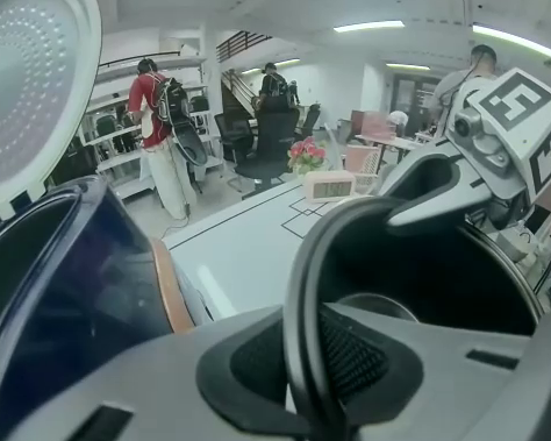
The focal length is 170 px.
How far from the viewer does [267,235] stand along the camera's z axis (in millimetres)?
368

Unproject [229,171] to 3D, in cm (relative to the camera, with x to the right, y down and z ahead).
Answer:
(-80.5, -83.9, 299.2)

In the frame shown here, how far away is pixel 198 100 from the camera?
2.45 meters

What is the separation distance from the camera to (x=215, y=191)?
2.42m

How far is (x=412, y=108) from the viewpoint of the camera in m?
3.93

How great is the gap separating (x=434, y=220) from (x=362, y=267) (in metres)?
0.08

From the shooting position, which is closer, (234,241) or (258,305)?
(258,305)

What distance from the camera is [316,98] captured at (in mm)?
4503

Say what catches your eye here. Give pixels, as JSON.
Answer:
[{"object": "inner pot", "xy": [445, 274]}]

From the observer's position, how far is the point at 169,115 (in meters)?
1.32

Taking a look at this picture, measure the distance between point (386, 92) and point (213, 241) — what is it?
21.520 ft

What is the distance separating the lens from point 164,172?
62.82 inches

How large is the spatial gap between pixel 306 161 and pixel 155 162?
1679 millimetres

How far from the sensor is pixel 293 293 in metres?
0.09

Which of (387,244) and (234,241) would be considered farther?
(234,241)

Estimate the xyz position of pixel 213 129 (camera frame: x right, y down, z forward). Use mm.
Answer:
(-1161, -1626, 2961)

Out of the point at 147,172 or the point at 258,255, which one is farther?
the point at 147,172

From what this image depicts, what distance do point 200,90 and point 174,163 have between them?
1.87 m
